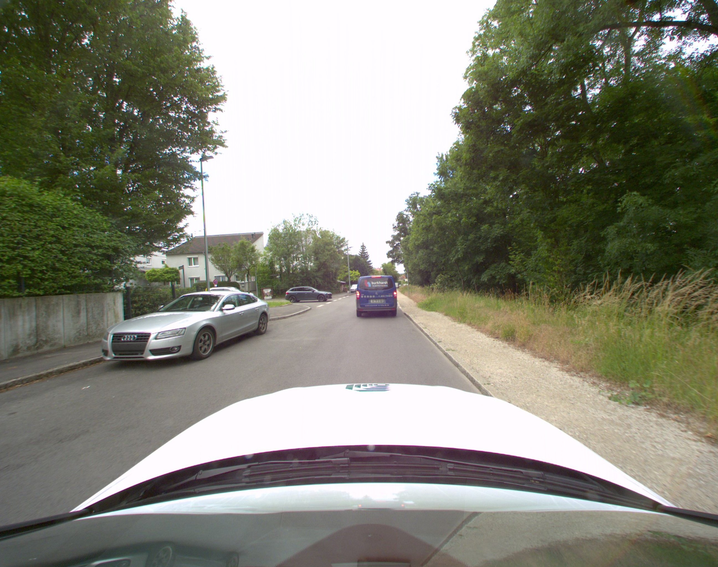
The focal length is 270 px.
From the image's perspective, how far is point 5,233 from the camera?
542 centimetres

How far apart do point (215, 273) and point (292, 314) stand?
28.5 metres

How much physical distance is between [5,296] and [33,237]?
134 centimetres

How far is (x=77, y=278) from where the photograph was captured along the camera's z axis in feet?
22.2

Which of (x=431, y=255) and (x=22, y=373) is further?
(x=431, y=255)

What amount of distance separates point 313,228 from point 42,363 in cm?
3371

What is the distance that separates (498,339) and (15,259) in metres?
10.5

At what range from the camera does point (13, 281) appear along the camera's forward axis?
215 inches

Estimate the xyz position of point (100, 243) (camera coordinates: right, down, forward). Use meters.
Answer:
(-7.10, -1.02, 7.25)

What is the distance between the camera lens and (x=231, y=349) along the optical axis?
6.43 metres

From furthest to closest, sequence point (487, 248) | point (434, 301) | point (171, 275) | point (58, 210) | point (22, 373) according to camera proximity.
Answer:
point (171, 275)
point (487, 248)
point (434, 301)
point (58, 210)
point (22, 373)

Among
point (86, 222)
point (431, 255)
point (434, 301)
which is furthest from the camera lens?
point (431, 255)

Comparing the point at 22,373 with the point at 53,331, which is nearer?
the point at 22,373

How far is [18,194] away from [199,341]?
5.11 m

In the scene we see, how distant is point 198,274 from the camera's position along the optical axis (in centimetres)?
3655

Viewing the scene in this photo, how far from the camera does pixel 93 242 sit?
7171 millimetres

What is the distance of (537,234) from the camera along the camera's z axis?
33.7 feet

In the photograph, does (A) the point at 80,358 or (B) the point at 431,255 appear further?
(B) the point at 431,255

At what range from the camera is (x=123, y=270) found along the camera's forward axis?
7931 millimetres

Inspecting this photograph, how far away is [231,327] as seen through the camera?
6.63m

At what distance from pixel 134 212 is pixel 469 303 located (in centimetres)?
1163

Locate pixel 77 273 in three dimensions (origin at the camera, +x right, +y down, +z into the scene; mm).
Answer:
(-7155, -194, 6700)

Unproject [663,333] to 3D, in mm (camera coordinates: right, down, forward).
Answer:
(4378, 739, 3927)
